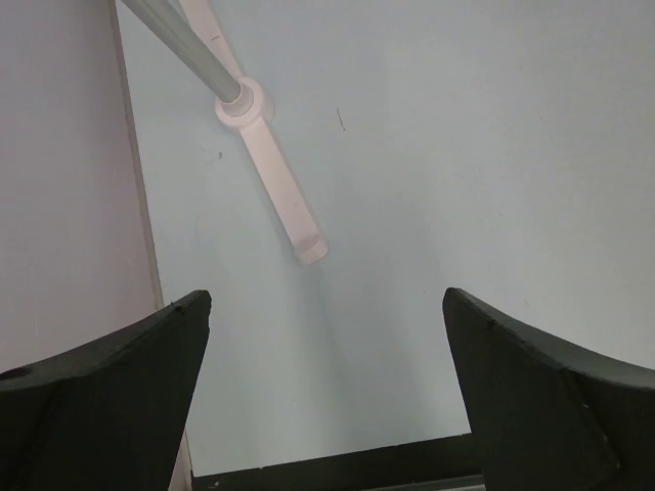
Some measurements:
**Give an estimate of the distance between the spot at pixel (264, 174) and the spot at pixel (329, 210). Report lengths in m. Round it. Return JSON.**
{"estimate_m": 0.07}

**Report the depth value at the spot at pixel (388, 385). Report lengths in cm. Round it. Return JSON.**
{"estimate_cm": 36}

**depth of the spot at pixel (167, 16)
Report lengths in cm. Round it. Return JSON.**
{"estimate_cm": 28}

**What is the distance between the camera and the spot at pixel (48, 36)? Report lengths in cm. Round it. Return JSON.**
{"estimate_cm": 43}

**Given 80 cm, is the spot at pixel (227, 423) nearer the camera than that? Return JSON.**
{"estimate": true}

